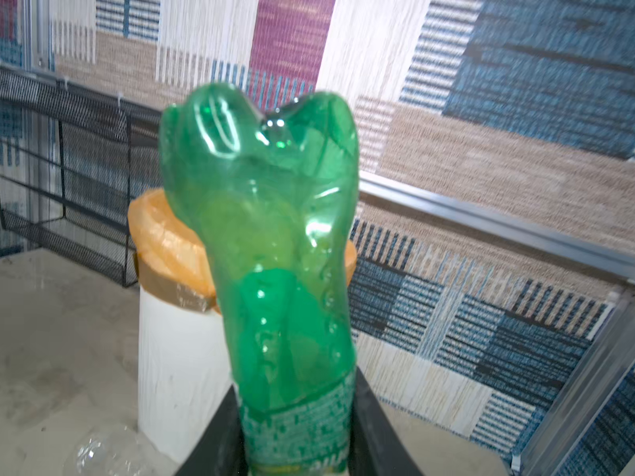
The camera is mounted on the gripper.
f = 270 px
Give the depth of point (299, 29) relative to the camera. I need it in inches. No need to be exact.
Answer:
around 18 in
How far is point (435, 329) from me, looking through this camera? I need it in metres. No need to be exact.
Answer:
around 0.52 m
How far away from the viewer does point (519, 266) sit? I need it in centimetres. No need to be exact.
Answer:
around 47 cm
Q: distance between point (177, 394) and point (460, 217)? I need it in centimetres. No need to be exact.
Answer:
around 44 cm
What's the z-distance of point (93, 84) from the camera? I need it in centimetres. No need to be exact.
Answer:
around 55 cm
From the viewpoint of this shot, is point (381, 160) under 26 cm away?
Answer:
nope
